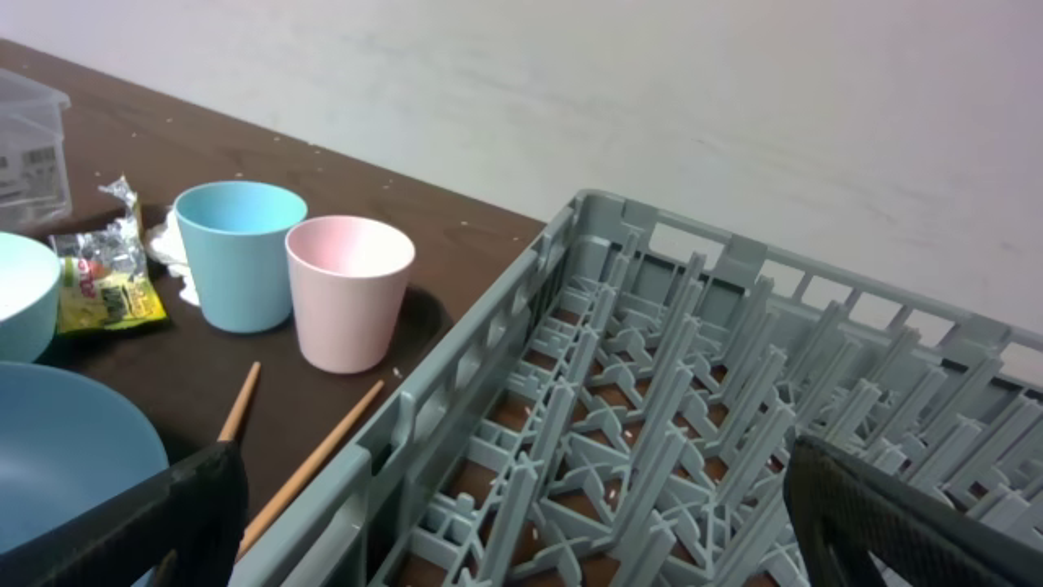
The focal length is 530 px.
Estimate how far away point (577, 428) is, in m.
0.331
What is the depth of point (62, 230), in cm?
41.1
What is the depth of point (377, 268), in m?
0.353
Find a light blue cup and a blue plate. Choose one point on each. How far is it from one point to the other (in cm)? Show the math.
Light blue cup: pixel (237, 214), depth ≈ 35.7 cm
Blue plate: pixel (82, 447), depth ≈ 23.1 cm
Offset in the image plane ≈ 12.1 cm
Depth offset = 35.7 - 23.1 = 12.6 cm
Total distance = √(offset in the image plane² + depth offset²) = √(12.1² + 12.6²) = 17.5 cm
